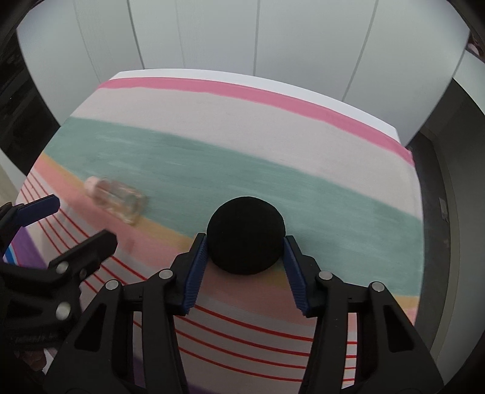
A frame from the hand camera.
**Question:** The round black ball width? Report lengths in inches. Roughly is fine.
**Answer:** I'd estimate 2in.

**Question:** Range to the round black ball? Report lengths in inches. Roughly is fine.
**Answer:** 5in from the camera.

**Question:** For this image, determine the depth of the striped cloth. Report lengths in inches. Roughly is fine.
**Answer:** 7in from the camera.

